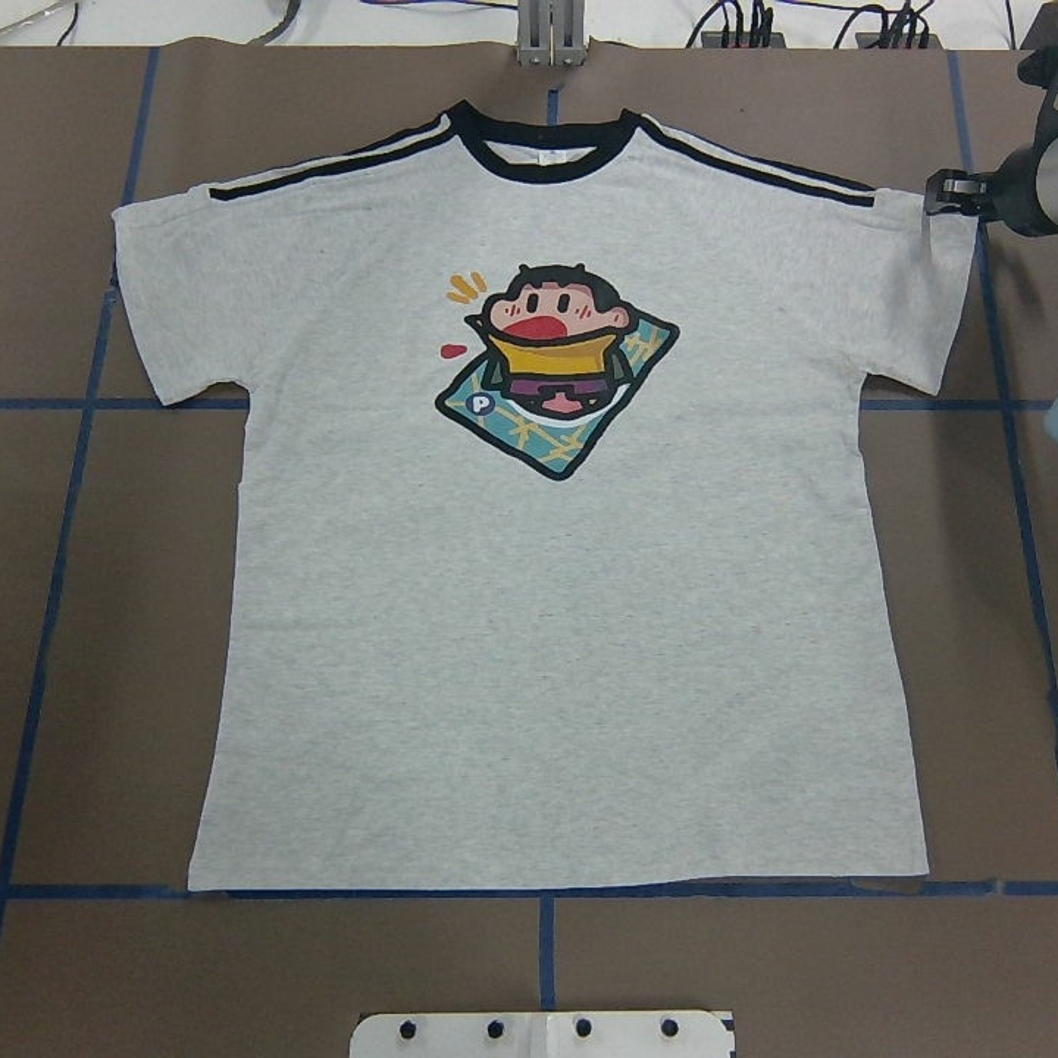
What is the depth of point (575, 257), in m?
0.944
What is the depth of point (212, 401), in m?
0.894
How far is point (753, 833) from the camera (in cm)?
76.5
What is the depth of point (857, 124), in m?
1.014
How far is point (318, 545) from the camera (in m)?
0.849
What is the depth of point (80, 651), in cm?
81.7
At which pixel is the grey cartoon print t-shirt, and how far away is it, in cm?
(556, 556), 84.5 cm
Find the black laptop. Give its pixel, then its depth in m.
(1051, 25), 1.127 m
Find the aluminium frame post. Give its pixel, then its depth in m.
(548, 33), 0.997 m
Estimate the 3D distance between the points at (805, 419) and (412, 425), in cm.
33.9
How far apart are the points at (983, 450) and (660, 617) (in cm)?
32.3
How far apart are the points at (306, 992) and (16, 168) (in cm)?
79.4
